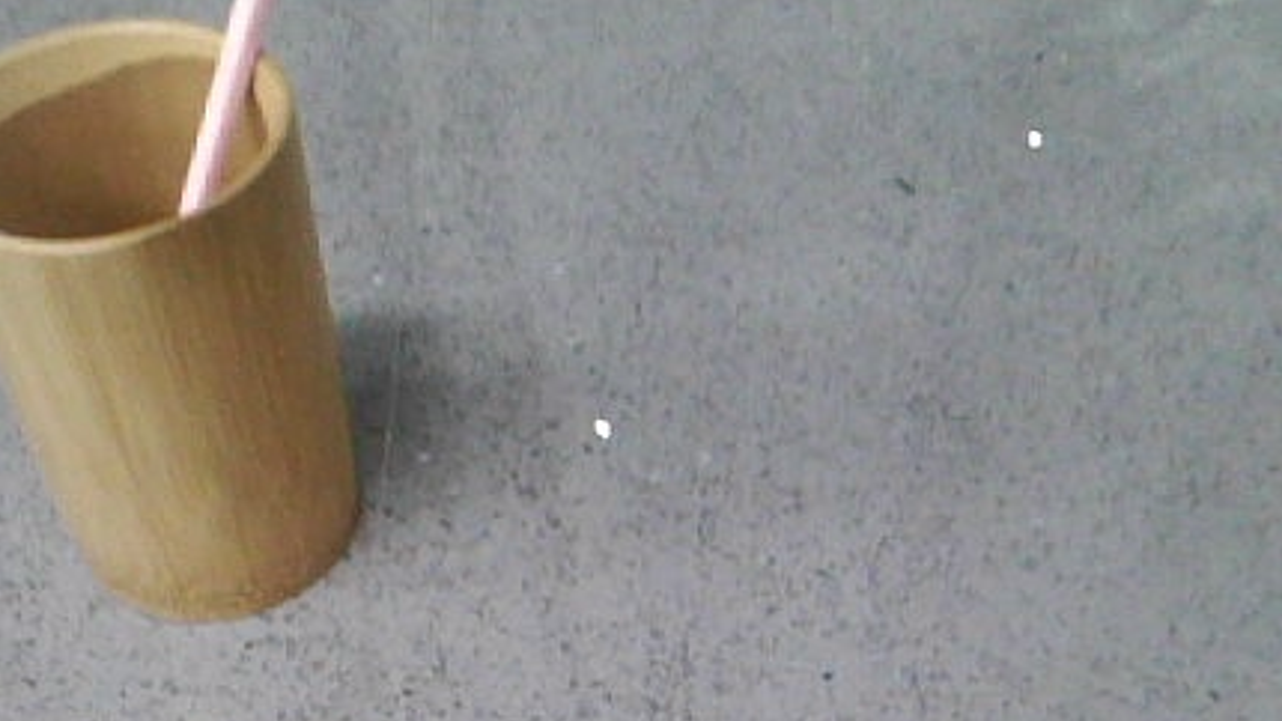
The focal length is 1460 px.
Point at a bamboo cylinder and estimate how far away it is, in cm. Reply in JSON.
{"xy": [159, 344], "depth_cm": 31.1}
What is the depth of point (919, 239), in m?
0.485
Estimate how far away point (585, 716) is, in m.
0.373
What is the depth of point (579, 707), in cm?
37.5
